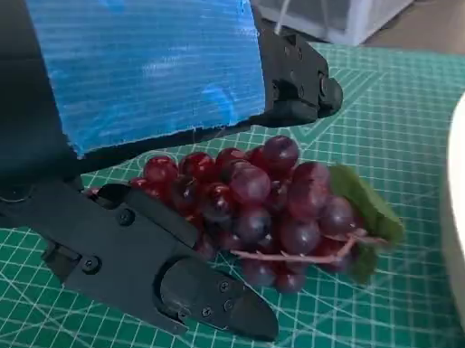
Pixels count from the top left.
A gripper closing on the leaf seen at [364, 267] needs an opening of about 11 mm.
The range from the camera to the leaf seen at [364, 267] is 166 mm.
